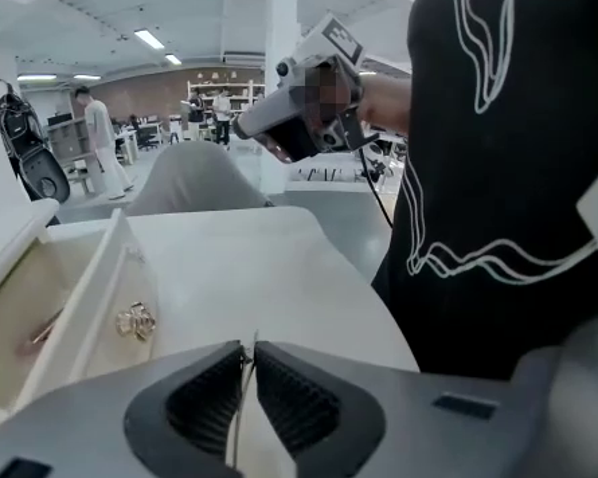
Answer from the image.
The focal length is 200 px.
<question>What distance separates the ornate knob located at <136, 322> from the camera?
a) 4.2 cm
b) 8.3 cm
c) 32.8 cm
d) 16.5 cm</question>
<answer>b</answer>
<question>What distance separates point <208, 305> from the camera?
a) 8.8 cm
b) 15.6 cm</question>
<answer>b</answer>
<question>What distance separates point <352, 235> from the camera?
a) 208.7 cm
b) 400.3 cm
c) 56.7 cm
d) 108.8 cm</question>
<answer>a</answer>
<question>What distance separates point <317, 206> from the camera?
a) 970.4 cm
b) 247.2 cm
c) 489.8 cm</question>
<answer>b</answer>
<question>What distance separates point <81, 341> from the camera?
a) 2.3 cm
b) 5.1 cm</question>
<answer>b</answer>
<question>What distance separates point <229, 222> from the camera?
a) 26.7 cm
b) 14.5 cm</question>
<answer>a</answer>
